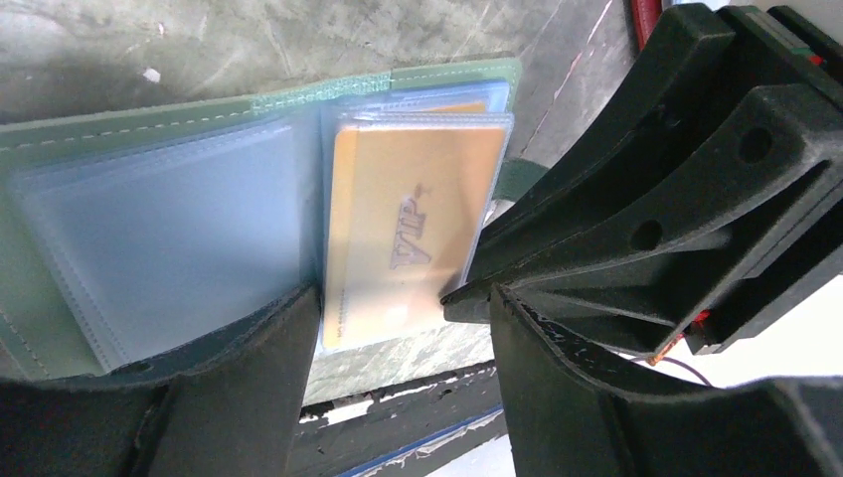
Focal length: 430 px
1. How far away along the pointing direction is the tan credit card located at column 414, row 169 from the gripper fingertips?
1.5 cm
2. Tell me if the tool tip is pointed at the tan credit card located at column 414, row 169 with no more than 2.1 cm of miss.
no
